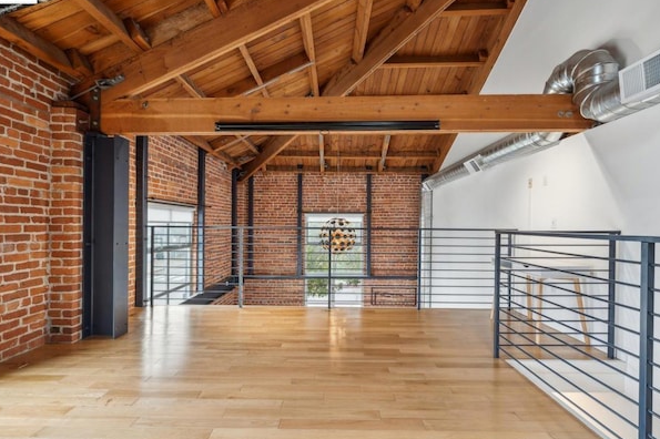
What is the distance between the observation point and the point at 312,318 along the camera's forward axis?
3998mm

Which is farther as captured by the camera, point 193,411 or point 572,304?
point 572,304

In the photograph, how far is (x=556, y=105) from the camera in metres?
3.28

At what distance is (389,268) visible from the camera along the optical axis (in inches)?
337

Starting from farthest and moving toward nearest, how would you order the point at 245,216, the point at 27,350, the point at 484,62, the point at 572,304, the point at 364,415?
the point at 245,216 > the point at 484,62 > the point at 572,304 > the point at 27,350 > the point at 364,415

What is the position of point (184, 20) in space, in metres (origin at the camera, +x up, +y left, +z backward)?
(1.52, 1.11, -3.06)

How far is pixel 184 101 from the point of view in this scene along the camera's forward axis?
3.34 metres

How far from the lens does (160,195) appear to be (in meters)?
5.16

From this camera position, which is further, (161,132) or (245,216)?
(245,216)

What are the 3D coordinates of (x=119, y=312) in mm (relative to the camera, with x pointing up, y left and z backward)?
(-798, 1814, -3448)

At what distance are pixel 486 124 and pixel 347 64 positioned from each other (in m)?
2.51

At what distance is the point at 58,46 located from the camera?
296 centimetres

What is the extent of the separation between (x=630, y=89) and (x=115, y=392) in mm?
3673

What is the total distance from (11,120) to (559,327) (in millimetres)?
4952

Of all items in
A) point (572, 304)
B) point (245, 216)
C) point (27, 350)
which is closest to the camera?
point (27, 350)

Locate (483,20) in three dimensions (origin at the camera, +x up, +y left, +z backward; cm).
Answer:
(234, -180, -464)

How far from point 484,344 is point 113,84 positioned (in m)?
3.68

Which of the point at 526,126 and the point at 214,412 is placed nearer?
the point at 214,412

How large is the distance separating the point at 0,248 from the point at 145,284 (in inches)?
80.6

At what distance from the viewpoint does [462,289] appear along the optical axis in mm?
6986

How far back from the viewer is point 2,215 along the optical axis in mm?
2719

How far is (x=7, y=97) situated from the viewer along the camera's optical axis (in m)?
2.73

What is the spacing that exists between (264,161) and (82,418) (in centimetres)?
589
